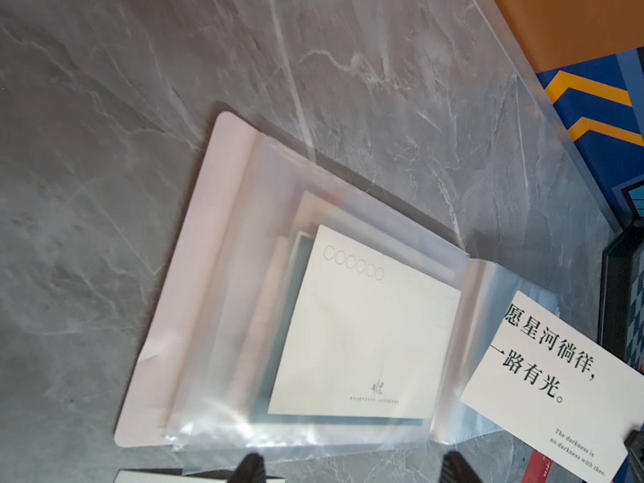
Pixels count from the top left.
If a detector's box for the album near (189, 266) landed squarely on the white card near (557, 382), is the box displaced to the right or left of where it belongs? right
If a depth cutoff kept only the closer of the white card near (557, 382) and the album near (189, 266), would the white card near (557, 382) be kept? no
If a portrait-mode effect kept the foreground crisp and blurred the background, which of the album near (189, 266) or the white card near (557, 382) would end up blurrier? the white card
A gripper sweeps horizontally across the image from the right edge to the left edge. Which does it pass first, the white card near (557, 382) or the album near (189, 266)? the white card
